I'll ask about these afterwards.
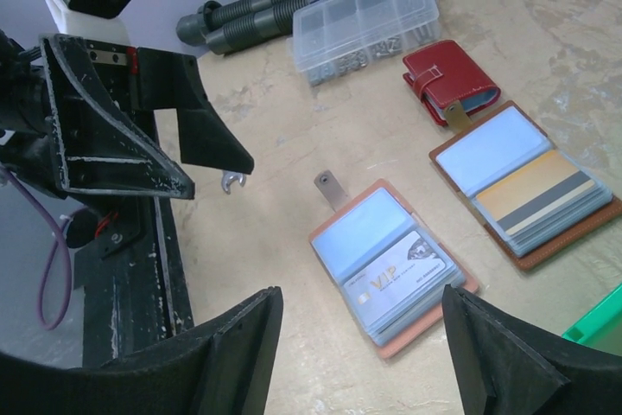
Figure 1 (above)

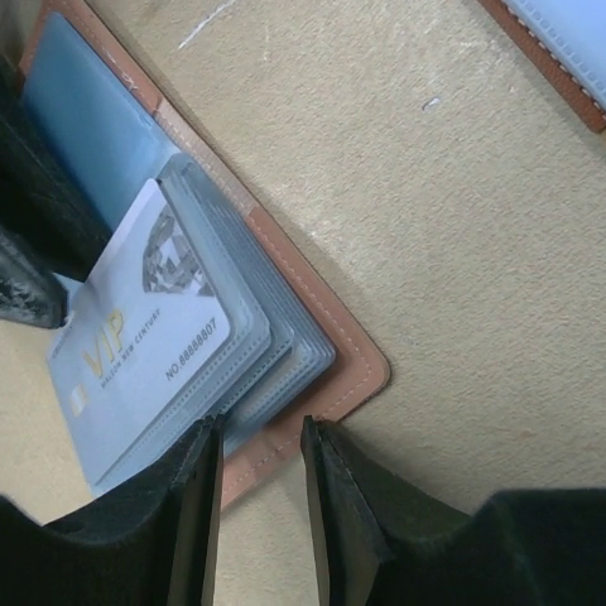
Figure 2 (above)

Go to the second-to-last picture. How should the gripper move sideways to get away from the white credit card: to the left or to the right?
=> left
